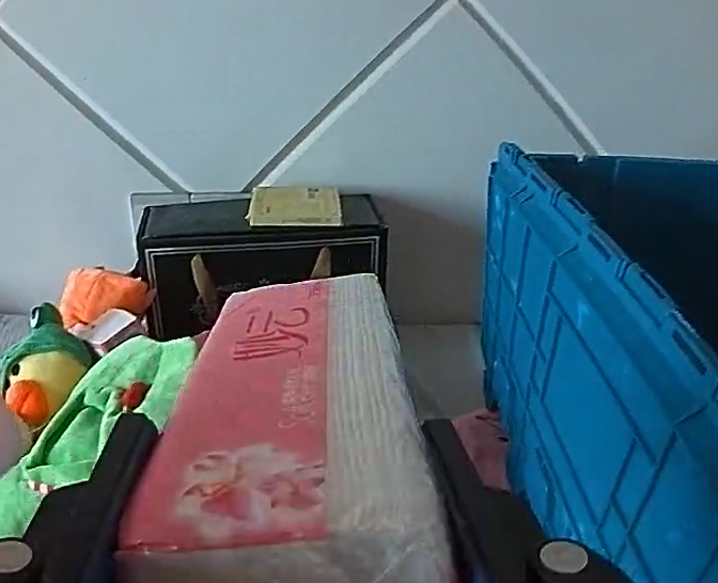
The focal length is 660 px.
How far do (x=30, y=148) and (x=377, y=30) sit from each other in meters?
0.493

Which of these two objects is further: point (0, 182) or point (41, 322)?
point (0, 182)

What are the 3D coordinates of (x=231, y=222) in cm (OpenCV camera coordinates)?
(-14.9, -8.1, 75.6)

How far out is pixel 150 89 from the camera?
0.805 metres

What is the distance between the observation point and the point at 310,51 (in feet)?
2.605

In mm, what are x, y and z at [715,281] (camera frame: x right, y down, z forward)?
(407, -8, 668)

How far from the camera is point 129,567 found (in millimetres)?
79

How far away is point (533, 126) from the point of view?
81.6cm

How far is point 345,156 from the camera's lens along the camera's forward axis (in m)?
0.835

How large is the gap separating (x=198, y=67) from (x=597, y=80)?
1.721 feet

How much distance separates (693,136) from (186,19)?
706mm

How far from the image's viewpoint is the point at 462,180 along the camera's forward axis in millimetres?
849

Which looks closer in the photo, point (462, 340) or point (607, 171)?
point (607, 171)

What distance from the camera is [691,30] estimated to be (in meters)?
0.747

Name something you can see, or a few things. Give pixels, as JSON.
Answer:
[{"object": "pink tissue pack", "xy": [292, 482]}, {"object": "blue crate", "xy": [708, 396]}]

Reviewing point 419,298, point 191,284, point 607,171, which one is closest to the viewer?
point 607,171

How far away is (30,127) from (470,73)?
58.7 cm

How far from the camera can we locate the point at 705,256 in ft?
2.149
